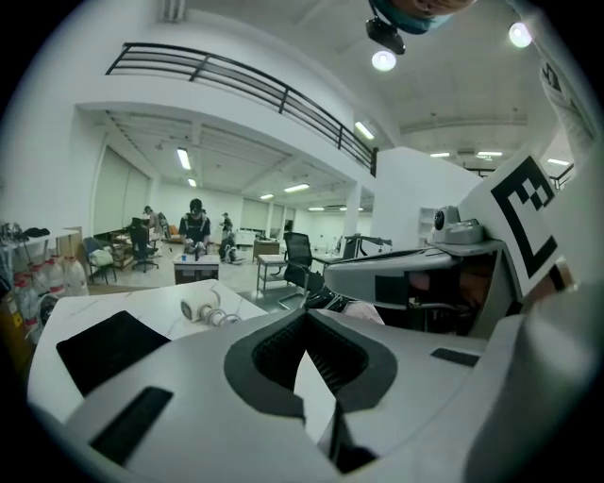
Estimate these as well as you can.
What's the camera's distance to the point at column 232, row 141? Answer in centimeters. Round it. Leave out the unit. 228
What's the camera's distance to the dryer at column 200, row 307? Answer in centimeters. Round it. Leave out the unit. 33
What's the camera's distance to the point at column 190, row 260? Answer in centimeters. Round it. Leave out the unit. 149
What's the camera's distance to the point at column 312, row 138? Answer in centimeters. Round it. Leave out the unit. 223
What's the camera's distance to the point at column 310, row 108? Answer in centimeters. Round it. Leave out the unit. 220
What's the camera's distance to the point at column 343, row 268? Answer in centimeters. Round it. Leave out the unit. 11
